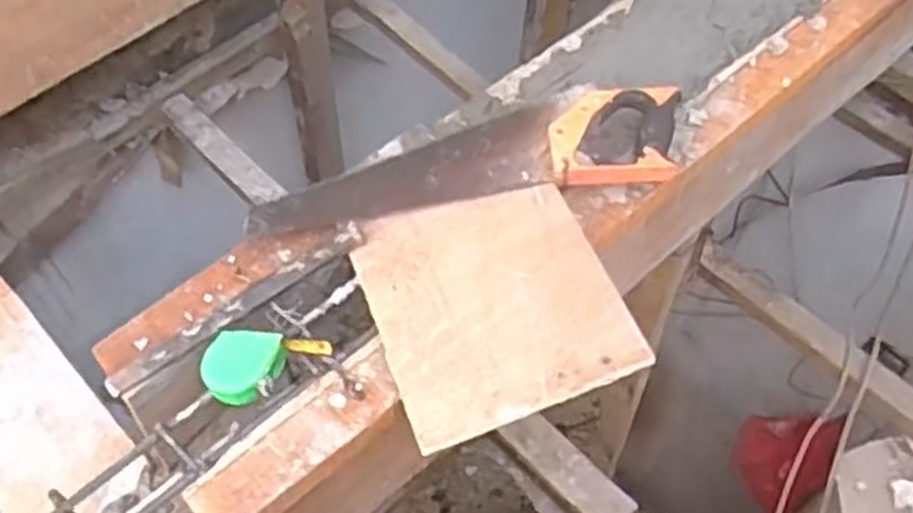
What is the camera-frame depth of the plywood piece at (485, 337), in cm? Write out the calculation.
Edges: (384, 358), (608, 274)
Real size across the view ≈ 21.6 cm
Size in pixels = √((608 − 384)² + (358 − 274)²) = 239 px
Focal length ≈ 880 px
Distance = focal length × real size / size in pixels = 880 × 21.6 / 239 = 79.5 cm
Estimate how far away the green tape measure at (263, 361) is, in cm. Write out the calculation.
Edges: (203, 353), (332, 353)
Real size across the view ≈ 11.5 cm
Size in pixels = 332 − 203 = 129 px
Distance = focal length × real size / size in pixels = 880 × 11.5 / 129 = 78.4 cm
